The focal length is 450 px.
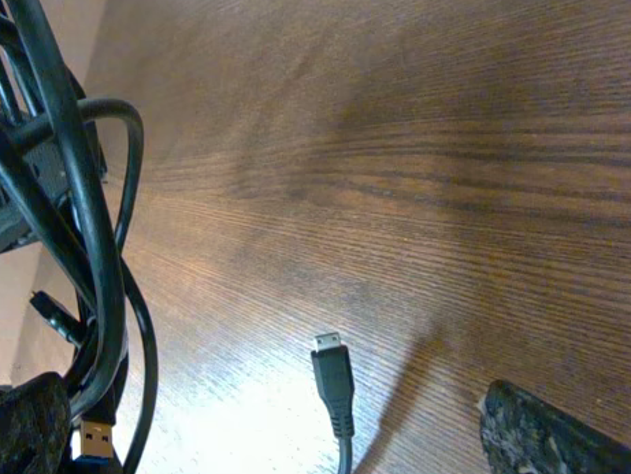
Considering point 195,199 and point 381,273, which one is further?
point 195,199

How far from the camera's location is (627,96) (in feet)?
0.503

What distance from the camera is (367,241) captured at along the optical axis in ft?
0.725

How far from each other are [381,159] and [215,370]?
17.6 centimetres

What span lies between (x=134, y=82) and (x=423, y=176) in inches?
19.44

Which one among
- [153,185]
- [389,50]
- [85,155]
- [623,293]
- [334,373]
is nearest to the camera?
[85,155]

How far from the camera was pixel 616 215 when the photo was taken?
5.84 inches

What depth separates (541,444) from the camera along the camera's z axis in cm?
7.8

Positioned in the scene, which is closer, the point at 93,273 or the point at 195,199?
the point at 93,273

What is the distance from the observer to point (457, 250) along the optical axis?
186 millimetres

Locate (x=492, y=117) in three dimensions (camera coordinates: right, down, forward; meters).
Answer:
(0.072, -0.049, 0.187)

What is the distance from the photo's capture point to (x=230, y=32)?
38.3cm

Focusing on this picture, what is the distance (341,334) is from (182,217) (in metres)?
0.212

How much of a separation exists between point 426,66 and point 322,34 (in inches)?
3.72

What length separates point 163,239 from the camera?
0.396 meters

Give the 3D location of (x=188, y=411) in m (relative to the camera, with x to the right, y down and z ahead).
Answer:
(-0.090, 0.124, 0.308)

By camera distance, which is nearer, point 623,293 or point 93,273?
point 93,273

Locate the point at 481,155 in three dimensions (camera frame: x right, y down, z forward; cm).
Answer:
(6.7, -3.3, 18.7)

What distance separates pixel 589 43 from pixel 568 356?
0.110 meters

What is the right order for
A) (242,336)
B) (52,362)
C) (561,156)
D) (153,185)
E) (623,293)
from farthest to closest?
(52,362) → (153,185) → (242,336) → (561,156) → (623,293)

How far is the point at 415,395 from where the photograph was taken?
0.186 m

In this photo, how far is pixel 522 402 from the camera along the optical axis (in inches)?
3.32

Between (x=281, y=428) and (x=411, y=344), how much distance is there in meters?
0.093
